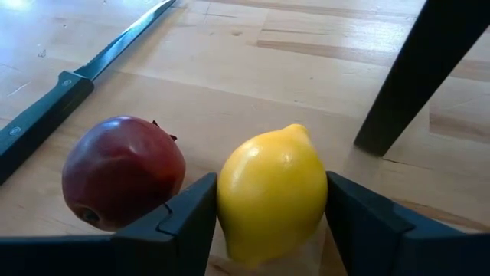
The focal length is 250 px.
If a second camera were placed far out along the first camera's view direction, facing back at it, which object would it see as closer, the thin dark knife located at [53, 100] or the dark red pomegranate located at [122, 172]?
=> the thin dark knife
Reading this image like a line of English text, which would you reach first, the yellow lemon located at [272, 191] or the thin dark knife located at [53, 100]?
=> the thin dark knife
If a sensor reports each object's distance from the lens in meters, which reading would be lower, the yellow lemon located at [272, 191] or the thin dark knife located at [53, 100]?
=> the yellow lemon
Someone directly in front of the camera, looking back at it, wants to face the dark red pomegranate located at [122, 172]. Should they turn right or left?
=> right
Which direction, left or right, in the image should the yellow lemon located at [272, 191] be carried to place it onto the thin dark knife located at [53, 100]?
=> left
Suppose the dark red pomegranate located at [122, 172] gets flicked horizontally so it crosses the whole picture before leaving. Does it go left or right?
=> right
